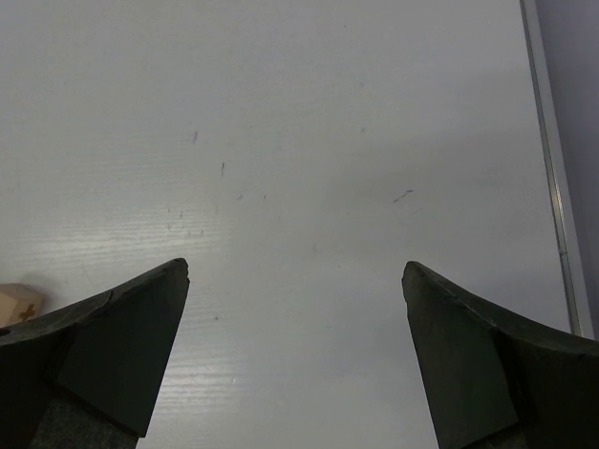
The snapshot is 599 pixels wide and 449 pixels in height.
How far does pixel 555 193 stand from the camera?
30.3 cm

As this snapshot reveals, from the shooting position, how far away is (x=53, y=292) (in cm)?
30.8

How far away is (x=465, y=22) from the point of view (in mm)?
317

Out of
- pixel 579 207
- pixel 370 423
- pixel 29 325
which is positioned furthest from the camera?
pixel 579 207

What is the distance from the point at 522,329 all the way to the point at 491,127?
0.27 metres

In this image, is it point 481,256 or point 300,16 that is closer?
point 481,256

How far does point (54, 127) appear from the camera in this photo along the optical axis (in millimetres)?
323

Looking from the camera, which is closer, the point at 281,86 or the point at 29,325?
the point at 29,325

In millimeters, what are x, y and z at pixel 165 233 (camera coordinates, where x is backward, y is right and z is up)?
(-309, -109, -7)

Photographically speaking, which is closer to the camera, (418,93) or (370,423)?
(370,423)

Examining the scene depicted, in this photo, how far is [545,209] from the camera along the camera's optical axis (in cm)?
29.8

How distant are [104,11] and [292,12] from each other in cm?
16.7

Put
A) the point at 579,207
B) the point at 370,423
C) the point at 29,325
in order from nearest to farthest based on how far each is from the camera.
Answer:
1. the point at 29,325
2. the point at 370,423
3. the point at 579,207

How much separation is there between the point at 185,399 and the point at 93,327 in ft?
0.79

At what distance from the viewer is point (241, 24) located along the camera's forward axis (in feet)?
1.07

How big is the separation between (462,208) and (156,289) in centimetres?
25.5

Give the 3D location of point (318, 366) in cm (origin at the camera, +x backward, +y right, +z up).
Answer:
(-29.4, 1.5, -11.1)

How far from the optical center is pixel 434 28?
31.7 cm

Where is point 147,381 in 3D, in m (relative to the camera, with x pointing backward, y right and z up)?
(-0.116, -0.047, -0.048)

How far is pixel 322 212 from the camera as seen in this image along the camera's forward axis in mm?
306

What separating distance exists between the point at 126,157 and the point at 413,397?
303 millimetres

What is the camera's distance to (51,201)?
0.32 metres

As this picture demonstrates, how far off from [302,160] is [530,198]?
7.44 inches
